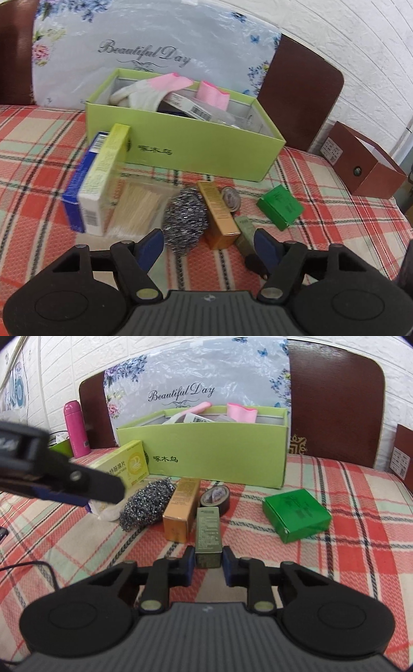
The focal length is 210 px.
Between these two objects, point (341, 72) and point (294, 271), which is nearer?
point (294, 271)

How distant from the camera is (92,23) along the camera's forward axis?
27.3 centimetres

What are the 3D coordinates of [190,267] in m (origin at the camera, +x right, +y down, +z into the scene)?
(-0.018, 0.104, 0.203)

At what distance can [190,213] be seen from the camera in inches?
8.53

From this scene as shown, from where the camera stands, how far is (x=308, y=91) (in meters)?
0.425

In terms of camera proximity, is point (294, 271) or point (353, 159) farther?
point (353, 159)

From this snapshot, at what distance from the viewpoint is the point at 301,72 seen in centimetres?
39.6

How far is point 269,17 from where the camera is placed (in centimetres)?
33.3

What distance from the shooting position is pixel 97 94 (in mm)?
248

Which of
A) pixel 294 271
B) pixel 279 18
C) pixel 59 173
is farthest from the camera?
pixel 279 18

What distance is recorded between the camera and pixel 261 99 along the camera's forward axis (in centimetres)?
43.0

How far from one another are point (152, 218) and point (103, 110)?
14.4 cm

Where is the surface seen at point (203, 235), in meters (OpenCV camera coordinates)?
(-0.003, 0.079, 0.240)

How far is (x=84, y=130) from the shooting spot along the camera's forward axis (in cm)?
31.5

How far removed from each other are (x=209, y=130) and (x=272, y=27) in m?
0.287

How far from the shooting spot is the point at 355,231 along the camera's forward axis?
0.339 metres

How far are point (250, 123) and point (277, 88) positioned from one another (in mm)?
108

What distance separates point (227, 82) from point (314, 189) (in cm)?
27.9

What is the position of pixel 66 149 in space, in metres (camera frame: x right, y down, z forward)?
(-0.212, -0.032, 0.270)

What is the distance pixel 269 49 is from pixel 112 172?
362 mm

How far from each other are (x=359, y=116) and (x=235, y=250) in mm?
578

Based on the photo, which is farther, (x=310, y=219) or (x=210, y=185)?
(x=310, y=219)

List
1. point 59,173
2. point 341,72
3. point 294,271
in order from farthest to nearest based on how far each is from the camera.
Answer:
point 341,72
point 59,173
point 294,271
